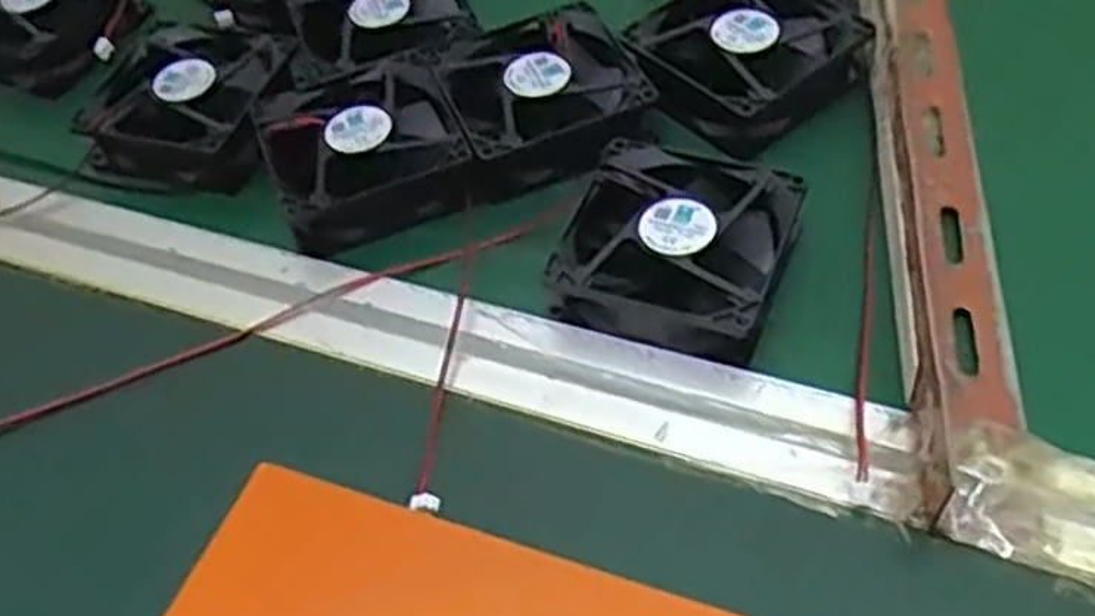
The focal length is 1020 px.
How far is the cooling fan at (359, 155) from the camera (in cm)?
43.4
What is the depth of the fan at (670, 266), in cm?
38.9
